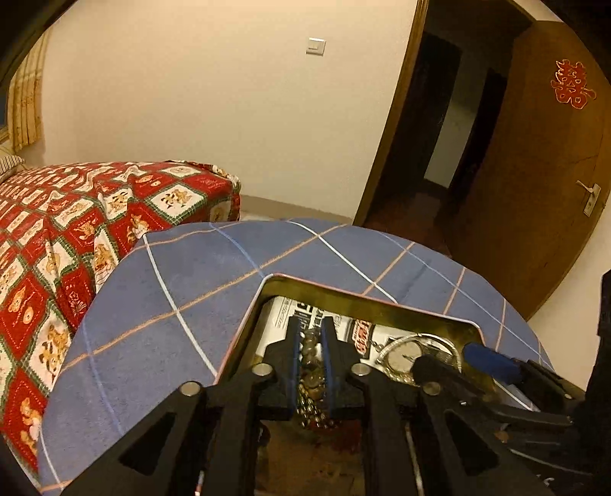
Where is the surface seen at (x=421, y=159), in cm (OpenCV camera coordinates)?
(142.3, -130.6, 250.6)

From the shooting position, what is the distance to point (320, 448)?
0.115 metres

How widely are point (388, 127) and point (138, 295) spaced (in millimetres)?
1270

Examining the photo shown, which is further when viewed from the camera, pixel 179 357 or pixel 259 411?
pixel 179 357

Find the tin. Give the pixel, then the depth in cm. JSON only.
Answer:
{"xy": [363, 301], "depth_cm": 17.8}

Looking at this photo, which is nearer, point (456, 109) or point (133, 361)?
point (133, 361)

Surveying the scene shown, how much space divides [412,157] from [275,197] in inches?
82.27

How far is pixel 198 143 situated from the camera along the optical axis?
3.741 ft

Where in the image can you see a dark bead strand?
(311, 343)

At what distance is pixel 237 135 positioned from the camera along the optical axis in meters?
1.117

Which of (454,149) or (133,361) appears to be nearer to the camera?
(133,361)

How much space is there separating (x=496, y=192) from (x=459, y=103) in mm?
1853

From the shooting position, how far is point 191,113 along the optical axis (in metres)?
1.018

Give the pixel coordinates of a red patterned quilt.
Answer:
(76, 214)

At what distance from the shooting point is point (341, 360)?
84 mm

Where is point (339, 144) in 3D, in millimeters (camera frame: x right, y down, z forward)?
(166, -627, 1123)

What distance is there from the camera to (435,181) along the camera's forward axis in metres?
2.685

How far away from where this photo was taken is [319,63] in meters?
0.843

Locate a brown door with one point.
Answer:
(535,172)

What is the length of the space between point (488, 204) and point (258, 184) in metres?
1.467

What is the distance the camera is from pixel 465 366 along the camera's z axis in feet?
0.534
